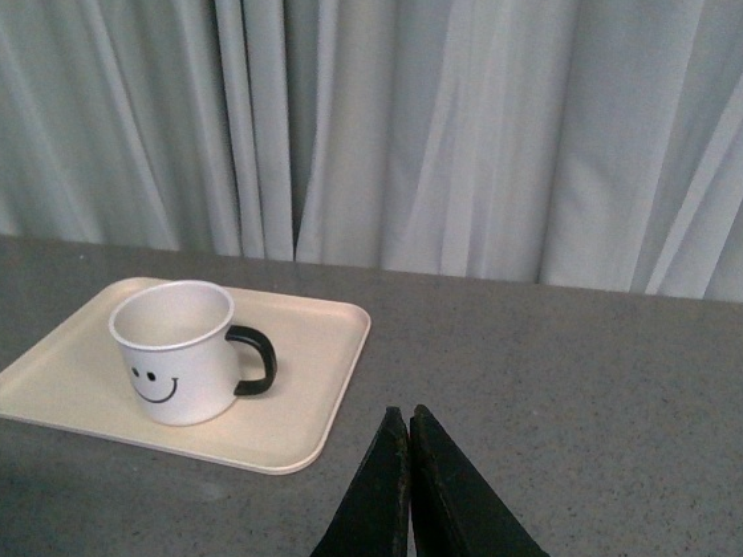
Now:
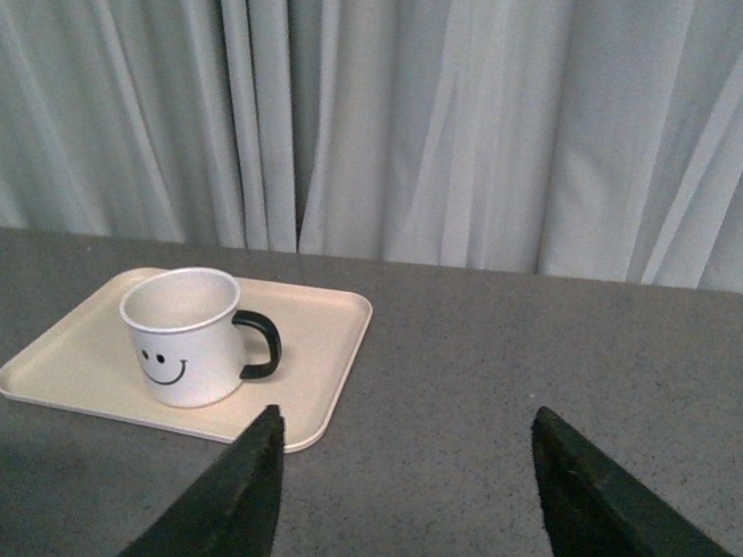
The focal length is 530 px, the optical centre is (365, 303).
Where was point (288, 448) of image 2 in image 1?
[283, 470]
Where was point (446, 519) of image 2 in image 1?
hidden
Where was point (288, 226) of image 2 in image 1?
[285, 233]
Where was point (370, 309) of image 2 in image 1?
[369, 321]
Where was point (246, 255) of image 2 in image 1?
[242, 263]
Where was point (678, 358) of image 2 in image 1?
[685, 372]
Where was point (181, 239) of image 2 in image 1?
[176, 246]
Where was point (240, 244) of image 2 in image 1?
[236, 252]
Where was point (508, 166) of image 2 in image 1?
[510, 173]
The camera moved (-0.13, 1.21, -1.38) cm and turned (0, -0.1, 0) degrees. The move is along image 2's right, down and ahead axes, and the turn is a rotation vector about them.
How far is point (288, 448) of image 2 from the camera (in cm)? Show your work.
In image 1: (283, 470)
Lens distortion: small
Corrected for the turn = (283, 470) rotated by (0, 0.1, 0) degrees = (284, 470)
Shift in y = 470 − 448 = 22 px
Pixels from centre = 470 − 303 = 167 px
Depth = (focal length × move down − pixels from centre × move ahead) / shift = (530 × 1.21 − 167 × (-1.38)) / 22 = (641.3 − (-230.46)) / 22 = 871.76 / 22 = 39.6 cm
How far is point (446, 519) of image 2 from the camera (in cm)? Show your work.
In image 1: hidden, so can't triangulate
Estimated depth ≈ 35.2 cm
